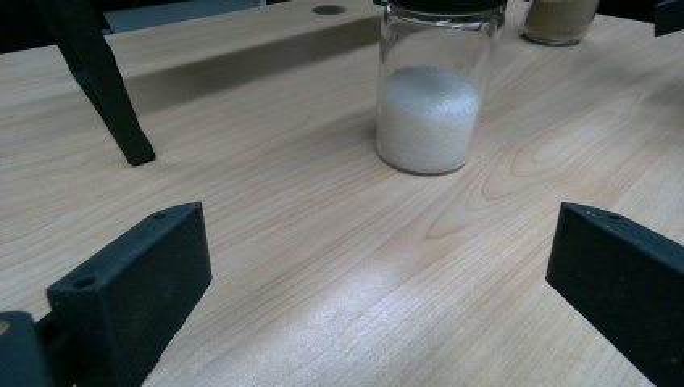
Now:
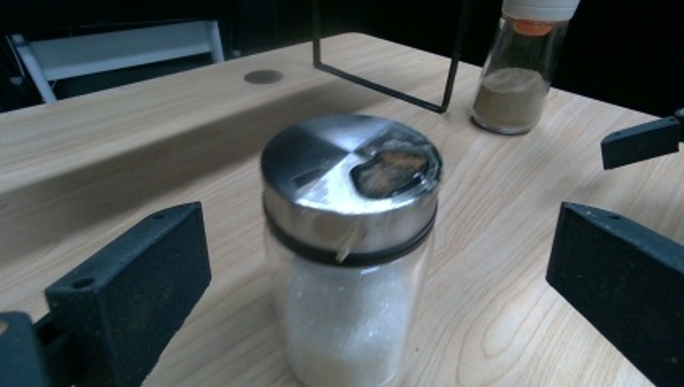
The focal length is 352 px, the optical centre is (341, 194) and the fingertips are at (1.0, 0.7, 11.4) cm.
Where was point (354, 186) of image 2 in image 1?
out of view
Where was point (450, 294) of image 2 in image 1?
[505, 132]
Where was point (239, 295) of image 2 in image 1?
[334, 128]
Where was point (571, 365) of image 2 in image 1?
[605, 169]
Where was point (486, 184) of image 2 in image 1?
[536, 75]
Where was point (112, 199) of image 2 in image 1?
[221, 79]
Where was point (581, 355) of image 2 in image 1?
[613, 165]
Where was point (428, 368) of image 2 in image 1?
[488, 165]
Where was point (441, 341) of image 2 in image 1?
[497, 154]
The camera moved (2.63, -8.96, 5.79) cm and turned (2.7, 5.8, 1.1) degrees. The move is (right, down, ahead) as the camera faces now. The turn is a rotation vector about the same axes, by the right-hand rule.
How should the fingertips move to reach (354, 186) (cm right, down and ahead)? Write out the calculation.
Same point in image 1: out of view, so can't triangulate
Depth ~ 9.5 cm
Right of the camera = (x - centre x) * depth / focal length = (354 - 341) * 9.5 / 352 = 0.4 cm
Down from the camera = (y - centre y) * depth / focal length = (186 - 194) * 9.5 / 352 = -0.2 cm
Offset = (right, down, depth) - fingertips = (0.4, -0.2, 9.5) - (1.0, 0.7, 11.4) = (-0.6, -0.9, -1.9) cm
Between the fingers? maybe
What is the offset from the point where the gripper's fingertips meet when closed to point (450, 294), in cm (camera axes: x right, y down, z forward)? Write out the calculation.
Same point in image 1: (505, 132)
Lens distortion: small
Without the rotation = (505, 132) rotated by (-2.7, -5.8, -1.1) degrees = (461, 148)
Parallax in y = 148 - 294 = -146 px
Pixels from centre = 148 - 194 = -46 px
Depth = (focal length * move down - pixels from centre * move ahead) / parallax = (352 * (-8.96) - (-46) * 5.79) / (-146) = (-3153.92 - (-266.34)) / (-146) = -2887.58 / (-146) = 19.8 cm
Right of the camera = (x - centre x) * depth / focal length = (450 - 341) * 19.8 / 352 = 6.1 cm
Down from the camera = (y - centre y) * depth / focal length = (294 - 194) * 19.8 / 352 = 5.6 cm
Offset = (right, down, depth) - fingertips = (6.1, 5.6, 19.8) - (1.0, 0.7, 11.4) = (5.1, 4.9, 8.4) cm
Between the fingers? no
